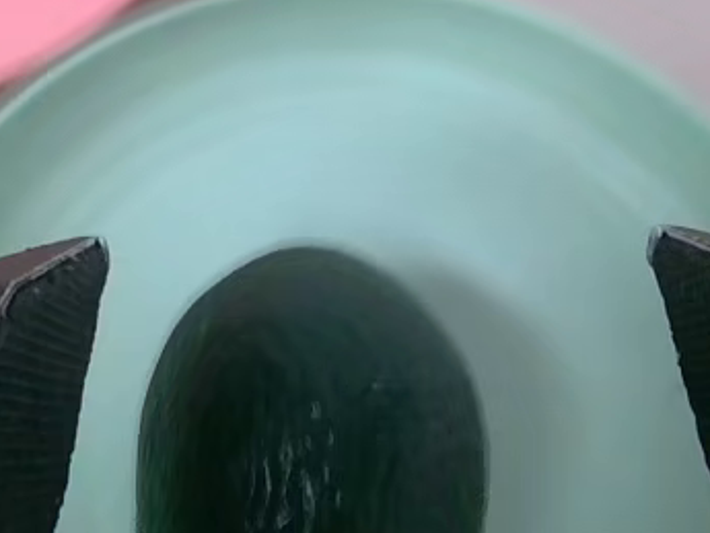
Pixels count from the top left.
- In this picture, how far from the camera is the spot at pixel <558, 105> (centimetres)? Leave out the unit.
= 18.6
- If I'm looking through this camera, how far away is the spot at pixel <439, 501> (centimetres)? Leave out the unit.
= 11.1
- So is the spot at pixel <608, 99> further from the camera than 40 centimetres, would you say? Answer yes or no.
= No
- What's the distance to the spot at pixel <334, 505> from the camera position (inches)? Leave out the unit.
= 4.0
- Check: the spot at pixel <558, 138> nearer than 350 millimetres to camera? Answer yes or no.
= Yes
